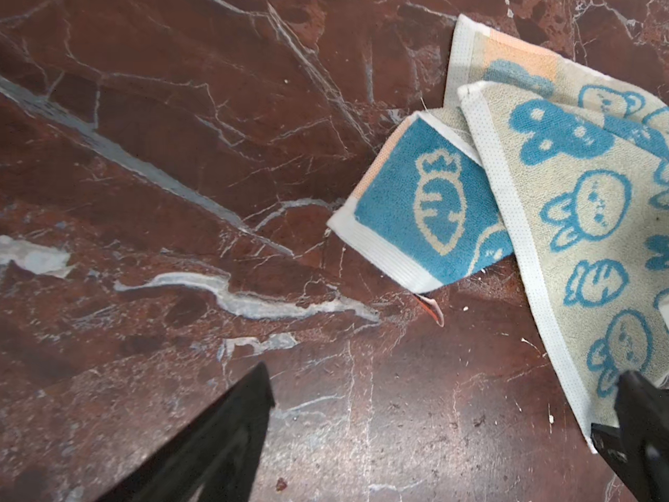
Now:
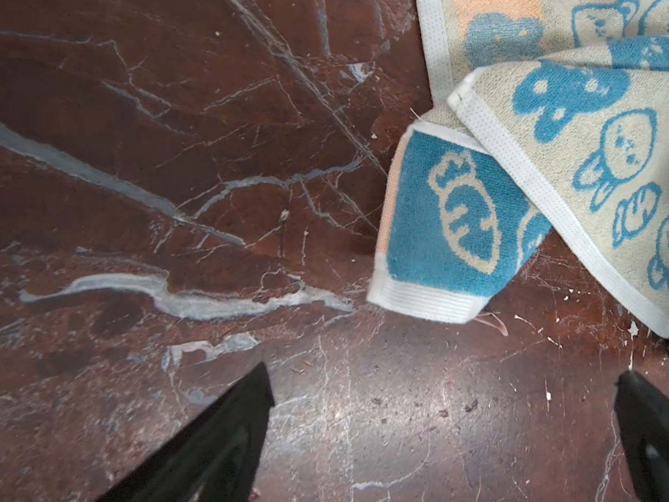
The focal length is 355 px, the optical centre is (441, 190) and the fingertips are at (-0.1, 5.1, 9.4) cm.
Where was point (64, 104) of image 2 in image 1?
[166, 132]
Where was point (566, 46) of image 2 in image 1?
[569, 103]
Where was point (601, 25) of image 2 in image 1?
[607, 104]
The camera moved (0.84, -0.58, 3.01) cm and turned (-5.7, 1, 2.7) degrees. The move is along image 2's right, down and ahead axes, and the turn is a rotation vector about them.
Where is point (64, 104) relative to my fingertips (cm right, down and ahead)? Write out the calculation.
In image 1: (166, 132)
Lens distortion: small
With the camera's turn undone = (166, 132) rotated by (5.7, -1, -2.7) degrees = (147, 108)
Parallax in x = 147 − 64 = 83 px
Pixels from centre = 147 − 441 = -294 px
Depth = (focal length × move right − pixels from centre × move ahead) / parallax = (355 × 0.84 − (-294) × 3.01) / 83 = (298.2 − (-884.94)) / 83 = 1183.14 / 83 = 14.3 cm
Right of the camera ≈ -15.2 cm
Down from the camera ≈ -3.2 cm
Offset = (right, down, depth) − fingertips = (-15.2, -3.2, 14.3) − (-0.1, 5.1, 9.4) = (-15.1, -8.3, 4.9) cm
Between the fingers? no
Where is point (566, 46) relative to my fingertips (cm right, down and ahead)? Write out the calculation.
In image 1: (569, 103)
Lens distortion: small, but non-square pixels can throw off triangulation
Depth by eye ≈ 23.1 cm
Right of the camera ≈ 8.1 cm
Down from the camera ≈ -8.8 cm
Offset = (right, down, depth) − fingertips = (8.1, -8.8, 23.1) − (-0.1, 5.1, 9.4) = (8.2, -13.9, 13.7) cm
Between the fingers? no
